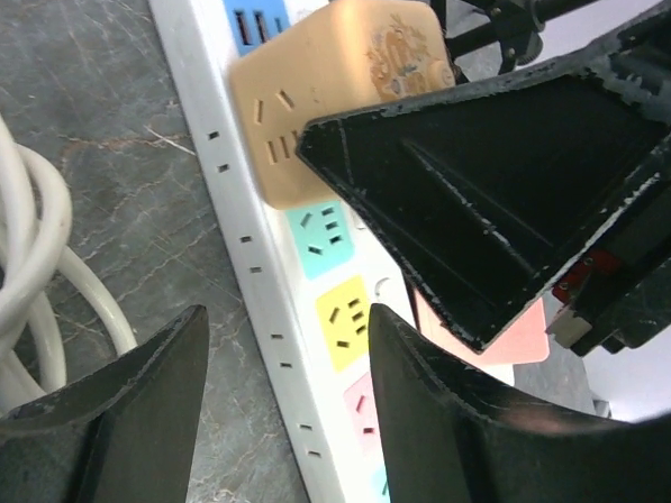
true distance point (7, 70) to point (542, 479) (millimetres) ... 176
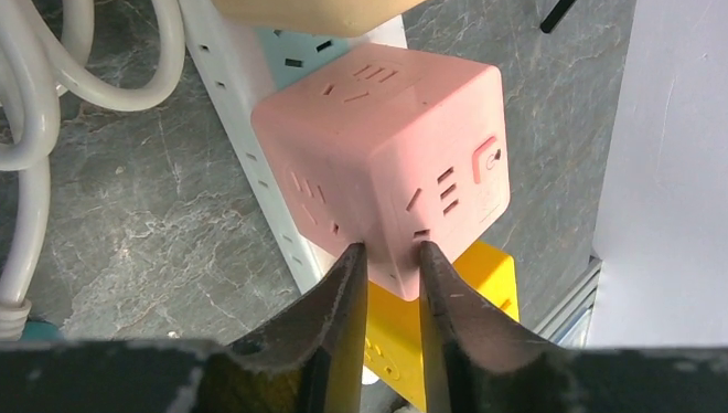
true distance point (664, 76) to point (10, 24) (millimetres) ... 541
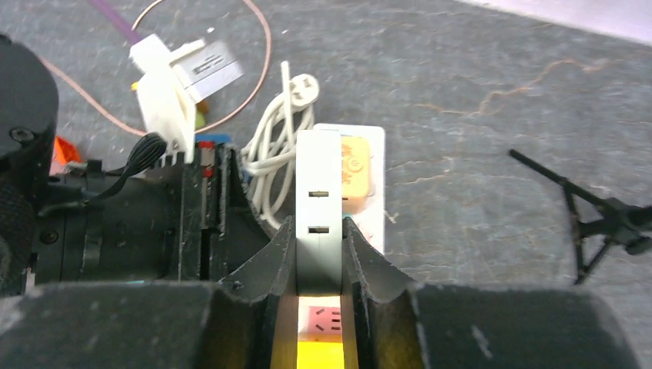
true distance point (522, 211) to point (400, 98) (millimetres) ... 187
